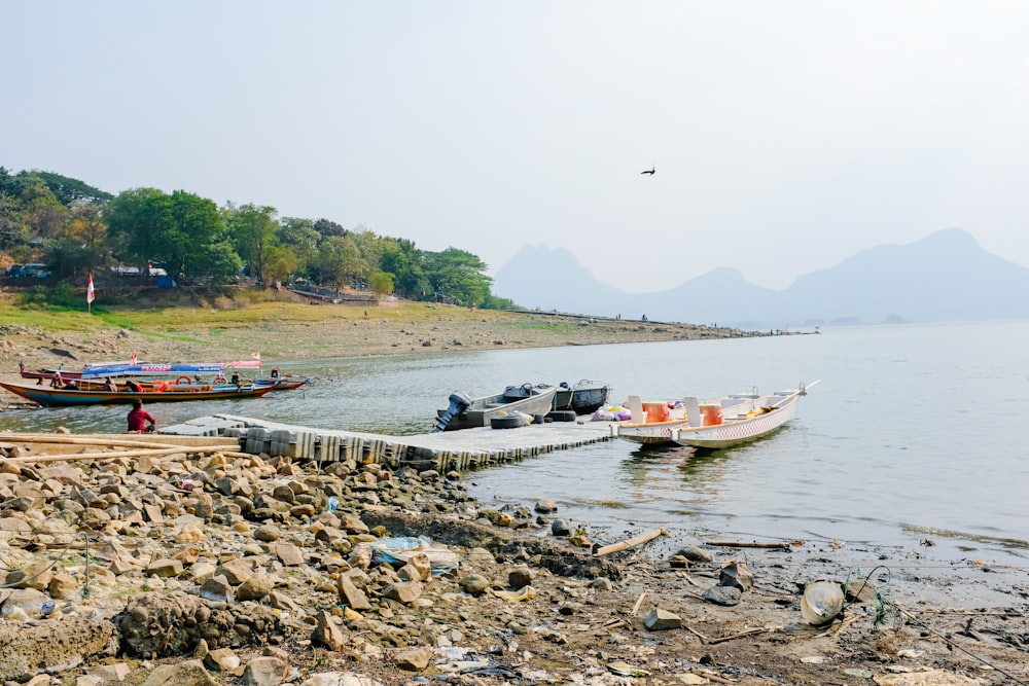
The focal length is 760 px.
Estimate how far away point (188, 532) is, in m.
9.012
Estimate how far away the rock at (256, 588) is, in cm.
678.1
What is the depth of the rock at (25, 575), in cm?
658.6
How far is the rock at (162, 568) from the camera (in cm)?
743.0
